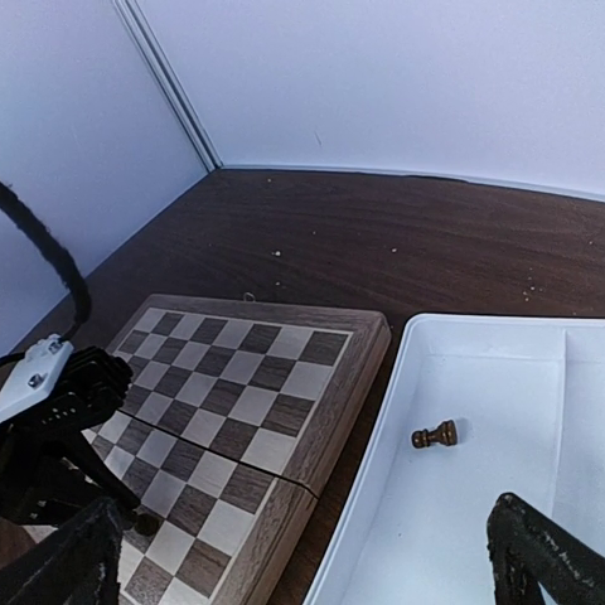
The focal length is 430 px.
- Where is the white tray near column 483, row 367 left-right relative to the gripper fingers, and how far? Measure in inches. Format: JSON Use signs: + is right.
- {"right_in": 5}
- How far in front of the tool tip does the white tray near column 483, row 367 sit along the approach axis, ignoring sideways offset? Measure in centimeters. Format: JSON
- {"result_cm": 17}
